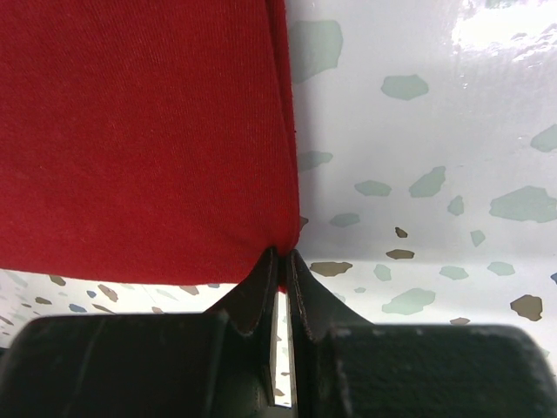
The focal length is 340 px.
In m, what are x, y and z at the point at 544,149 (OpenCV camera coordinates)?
(0.071, -0.018, 0.092)

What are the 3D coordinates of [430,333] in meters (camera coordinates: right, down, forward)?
(0.014, 0.011, 0.033)

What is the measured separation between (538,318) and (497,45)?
11.9 cm

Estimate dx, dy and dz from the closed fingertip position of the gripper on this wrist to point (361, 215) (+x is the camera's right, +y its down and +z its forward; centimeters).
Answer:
(2.9, -1.8, -2.4)

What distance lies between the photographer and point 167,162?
126 mm

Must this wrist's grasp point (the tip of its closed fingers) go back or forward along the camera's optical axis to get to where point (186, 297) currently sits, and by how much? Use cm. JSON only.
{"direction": "forward", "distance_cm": 5.5}

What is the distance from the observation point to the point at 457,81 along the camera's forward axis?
0.085 metres

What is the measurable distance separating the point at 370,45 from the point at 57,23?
8.8 cm

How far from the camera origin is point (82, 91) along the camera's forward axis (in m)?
0.113

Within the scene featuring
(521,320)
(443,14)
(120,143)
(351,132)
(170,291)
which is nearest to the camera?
(443,14)

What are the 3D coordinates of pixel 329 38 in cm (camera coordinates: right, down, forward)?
(1.1, -4.4, 8.6)

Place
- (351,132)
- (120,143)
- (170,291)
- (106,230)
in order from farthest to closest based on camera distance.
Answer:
(170,291)
(106,230)
(120,143)
(351,132)

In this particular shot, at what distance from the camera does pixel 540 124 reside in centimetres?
8.8

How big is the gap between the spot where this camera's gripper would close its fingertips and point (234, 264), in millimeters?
24

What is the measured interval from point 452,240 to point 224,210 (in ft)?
0.282

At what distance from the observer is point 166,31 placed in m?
0.092

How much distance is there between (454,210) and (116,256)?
6.32 inches

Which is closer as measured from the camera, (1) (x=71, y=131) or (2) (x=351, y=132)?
(2) (x=351, y=132)

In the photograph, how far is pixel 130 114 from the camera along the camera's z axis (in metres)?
0.115

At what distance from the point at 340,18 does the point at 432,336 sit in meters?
0.077

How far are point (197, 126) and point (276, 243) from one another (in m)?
0.055

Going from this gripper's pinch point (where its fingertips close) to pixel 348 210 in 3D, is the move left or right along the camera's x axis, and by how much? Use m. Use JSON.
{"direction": "right", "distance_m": 0.024}

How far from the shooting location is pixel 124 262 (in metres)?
0.179

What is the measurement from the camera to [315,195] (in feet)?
0.405

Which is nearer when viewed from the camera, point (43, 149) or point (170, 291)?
point (43, 149)

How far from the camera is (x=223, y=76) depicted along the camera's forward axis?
98mm

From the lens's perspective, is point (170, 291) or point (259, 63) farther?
point (170, 291)
